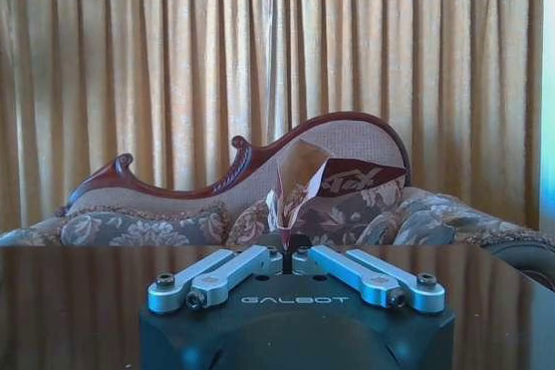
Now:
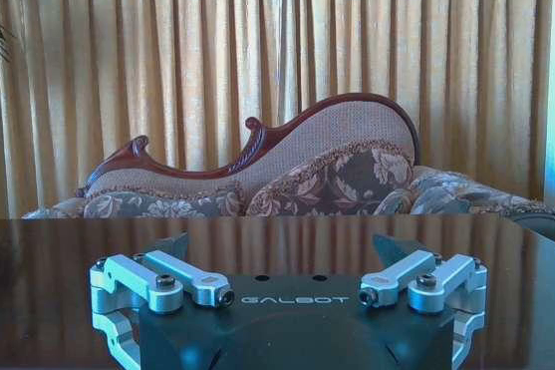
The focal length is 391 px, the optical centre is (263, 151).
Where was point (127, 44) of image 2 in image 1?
[115, 60]
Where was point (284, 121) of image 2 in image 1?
[273, 139]
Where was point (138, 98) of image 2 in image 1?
[126, 115]
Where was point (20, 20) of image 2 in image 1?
[9, 36]
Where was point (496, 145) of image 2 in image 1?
[491, 165]
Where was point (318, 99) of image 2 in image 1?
[308, 117]
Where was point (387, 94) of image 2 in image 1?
[378, 113]
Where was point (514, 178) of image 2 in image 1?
[510, 199]
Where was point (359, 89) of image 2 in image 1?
[350, 107]
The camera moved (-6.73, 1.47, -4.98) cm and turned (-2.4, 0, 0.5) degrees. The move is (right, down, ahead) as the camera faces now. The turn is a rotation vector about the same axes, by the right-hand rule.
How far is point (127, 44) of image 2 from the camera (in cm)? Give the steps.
In image 1: (115, 60)
Lens distortion: small
Corrected for the turn = (115, 60) rotated by (2.4, 0, -0.5) degrees = (113, 44)
Parallax in x = 113 - 127 = -14 px
Pixels from centre = 113 - 263 = -150 px
Depth = (focal length * move right - pixels from centre * move ahead) / parallax = (391 * (-6.73) - (-150) * (-4.98)) / (-14) = (-2631.43 - 747) / (-14) = -3378.43 / (-14) = 241.3 cm
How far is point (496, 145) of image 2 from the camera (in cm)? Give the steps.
In image 1: (491, 165)
Lens distortion: small
Corrected for the turn = (491, 165) rotated by (2.4, 0, -0.5) degrees = (491, 147)
Parallax in x = 491 - 496 = -5 px, too small to triangulate
Estimated depth ~ 246.0 cm
